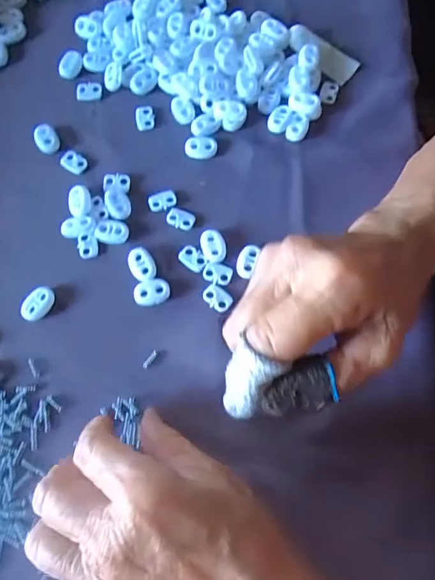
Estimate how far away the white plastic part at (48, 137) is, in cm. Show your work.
Edges: (46, 123), (46, 154)
Actual span: about 2.2 cm
Apparent span = 154 - 123 = 31 px
Focal length: about 430 px
Depth = focal length * actual span / apparent span = 430 * 2.2 / 31 = 30.5 cm
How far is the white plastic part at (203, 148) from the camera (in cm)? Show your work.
Edges: (184, 148), (217, 148)
Actual span: about 2.4 cm
Apparent span = 217 - 184 = 33 px
Depth = focal length * actual span / apparent span = 430 * 2.4 / 33 = 31.3 cm
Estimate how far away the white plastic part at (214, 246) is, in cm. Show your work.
Edges: (213, 229), (213, 262)
Actual span: about 2.2 cm
Apparent span = 262 - 229 = 33 px
Depth = focal length * actual span / apparent span = 430 * 2.2 / 33 = 28.7 cm
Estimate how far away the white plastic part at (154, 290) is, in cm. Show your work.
Edges: (133, 292), (170, 292)
Actual span: about 2.4 cm
Apparent span = 170 - 133 = 37 px
Depth = focal length * actual span / apparent span = 430 * 2.4 / 37 = 27.9 cm
